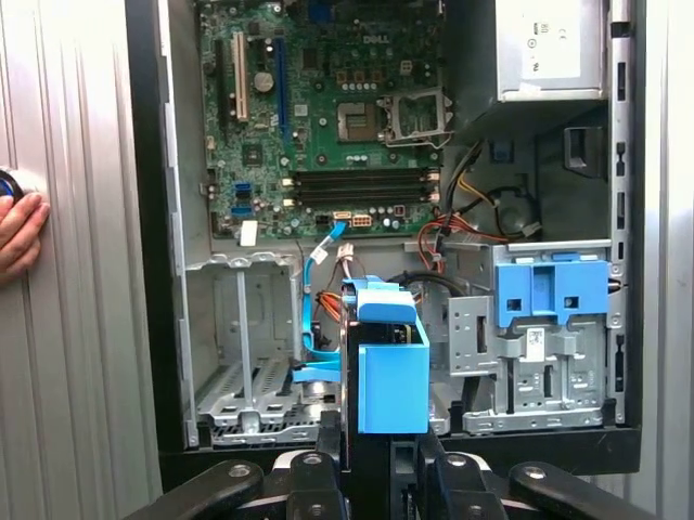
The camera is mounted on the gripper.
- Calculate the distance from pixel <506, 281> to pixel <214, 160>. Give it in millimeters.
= 310
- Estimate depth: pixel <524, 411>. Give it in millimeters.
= 323
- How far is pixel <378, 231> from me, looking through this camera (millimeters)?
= 456
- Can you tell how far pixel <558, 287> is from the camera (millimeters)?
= 308
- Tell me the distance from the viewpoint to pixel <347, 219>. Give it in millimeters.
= 447
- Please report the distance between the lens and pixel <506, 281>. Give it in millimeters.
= 307
